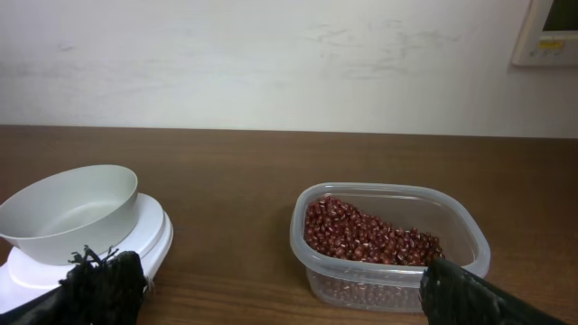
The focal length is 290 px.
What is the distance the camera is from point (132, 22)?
56.5 cm

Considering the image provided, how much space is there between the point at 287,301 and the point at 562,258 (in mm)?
300

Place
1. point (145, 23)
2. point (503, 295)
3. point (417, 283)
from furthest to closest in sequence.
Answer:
1. point (145, 23)
2. point (417, 283)
3. point (503, 295)

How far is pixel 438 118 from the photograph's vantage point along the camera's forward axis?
58.6 cm

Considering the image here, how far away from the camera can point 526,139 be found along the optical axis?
0.57 metres

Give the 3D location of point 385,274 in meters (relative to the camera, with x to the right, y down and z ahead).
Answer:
(0.075, 0.086, 0.222)

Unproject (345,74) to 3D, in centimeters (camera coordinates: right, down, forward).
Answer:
(11.4, -16.9, 56.7)

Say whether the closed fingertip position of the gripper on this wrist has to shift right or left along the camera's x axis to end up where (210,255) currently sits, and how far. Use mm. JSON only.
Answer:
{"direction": "left", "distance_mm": 85}

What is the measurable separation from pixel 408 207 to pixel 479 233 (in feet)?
0.24

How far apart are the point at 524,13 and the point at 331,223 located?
507 millimetres

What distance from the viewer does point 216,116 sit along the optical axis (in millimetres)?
641

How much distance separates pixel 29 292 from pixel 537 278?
485 millimetres

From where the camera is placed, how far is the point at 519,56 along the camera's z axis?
1.673 ft

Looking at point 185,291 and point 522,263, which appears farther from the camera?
point 522,263

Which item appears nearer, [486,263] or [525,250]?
[486,263]

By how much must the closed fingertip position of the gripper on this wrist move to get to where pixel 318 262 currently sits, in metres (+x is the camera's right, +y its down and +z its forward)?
(0.025, 0.045, 0.136)

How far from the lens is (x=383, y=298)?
250 mm

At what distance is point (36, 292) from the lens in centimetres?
25.9

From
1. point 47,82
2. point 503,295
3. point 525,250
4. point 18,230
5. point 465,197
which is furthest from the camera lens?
point 47,82

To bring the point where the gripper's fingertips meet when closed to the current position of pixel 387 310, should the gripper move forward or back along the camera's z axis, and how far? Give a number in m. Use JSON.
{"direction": "forward", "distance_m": 0.167}

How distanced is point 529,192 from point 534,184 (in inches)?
1.08

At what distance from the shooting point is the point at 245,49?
566 mm

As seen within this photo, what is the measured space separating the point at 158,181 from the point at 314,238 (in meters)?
0.30

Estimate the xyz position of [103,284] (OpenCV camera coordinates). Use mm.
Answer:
(-47, 32, 75)

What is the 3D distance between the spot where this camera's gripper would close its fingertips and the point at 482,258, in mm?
203

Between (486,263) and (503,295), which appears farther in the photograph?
(486,263)

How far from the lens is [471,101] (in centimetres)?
56.2
